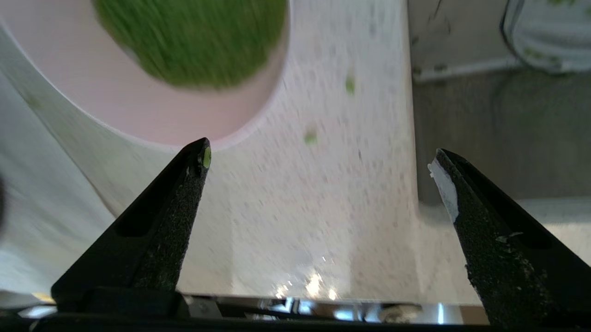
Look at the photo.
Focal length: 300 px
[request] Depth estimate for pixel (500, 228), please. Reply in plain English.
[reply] The range from the camera to pixel (500, 228) is 3.0in.
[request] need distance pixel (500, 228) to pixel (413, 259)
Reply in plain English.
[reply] The actual distance between pixel (500, 228) and pixel (413, 259) is close to 6.3in.
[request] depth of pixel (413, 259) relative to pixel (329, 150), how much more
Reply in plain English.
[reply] The range offset of pixel (413, 259) beyond pixel (329, 150) is 1.6in.
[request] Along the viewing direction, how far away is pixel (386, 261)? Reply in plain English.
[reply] The camera depth at pixel (386, 261) is 9.0in.
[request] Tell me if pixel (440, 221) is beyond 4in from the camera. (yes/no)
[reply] yes
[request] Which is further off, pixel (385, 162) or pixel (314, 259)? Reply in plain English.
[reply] Comparing how far pixel (385, 162) and pixel (314, 259) are from the camera, the farther is pixel (314, 259).
